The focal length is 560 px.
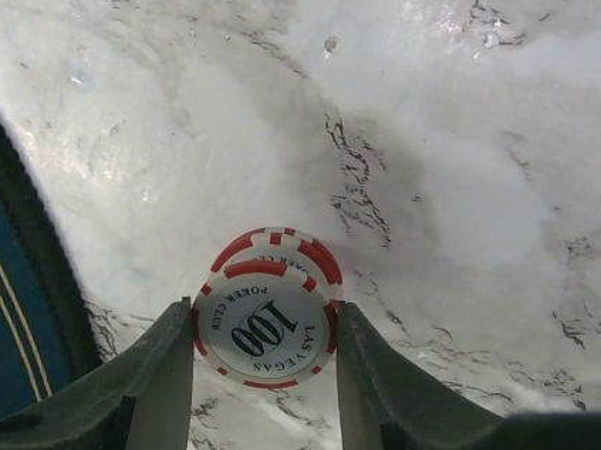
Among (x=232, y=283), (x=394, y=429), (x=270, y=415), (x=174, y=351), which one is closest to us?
(x=394, y=429)

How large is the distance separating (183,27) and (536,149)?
0.10m

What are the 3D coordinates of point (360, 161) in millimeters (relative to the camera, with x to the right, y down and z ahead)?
(16, -17, 155)

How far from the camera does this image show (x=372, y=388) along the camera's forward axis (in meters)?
0.09

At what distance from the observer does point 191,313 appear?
13.9cm

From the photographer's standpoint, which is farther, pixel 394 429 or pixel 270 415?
pixel 270 415

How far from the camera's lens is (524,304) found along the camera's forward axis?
168 millimetres

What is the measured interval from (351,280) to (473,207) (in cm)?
4.1

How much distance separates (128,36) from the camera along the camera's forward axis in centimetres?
14.6

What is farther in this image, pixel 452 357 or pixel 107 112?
pixel 452 357

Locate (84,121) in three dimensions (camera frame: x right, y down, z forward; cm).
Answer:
(-6.0, -2.9, 15.5)

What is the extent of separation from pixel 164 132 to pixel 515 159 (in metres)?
0.10

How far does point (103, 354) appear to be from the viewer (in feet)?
0.61

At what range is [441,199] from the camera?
0.516ft

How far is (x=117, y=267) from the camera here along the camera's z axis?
0.17 metres

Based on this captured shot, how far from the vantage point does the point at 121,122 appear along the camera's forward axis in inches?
6.09

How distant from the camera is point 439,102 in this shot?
147 mm

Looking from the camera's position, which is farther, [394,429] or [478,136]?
[478,136]

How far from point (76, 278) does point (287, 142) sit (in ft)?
0.27

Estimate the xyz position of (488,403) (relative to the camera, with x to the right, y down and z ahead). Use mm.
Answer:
(62, 59, 183)

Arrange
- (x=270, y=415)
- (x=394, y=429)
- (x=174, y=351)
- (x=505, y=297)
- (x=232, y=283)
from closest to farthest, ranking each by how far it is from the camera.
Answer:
(x=394, y=429) < (x=174, y=351) < (x=232, y=283) < (x=505, y=297) < (x=270, y=415)

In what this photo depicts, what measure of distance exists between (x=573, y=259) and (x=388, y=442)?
12.3cm
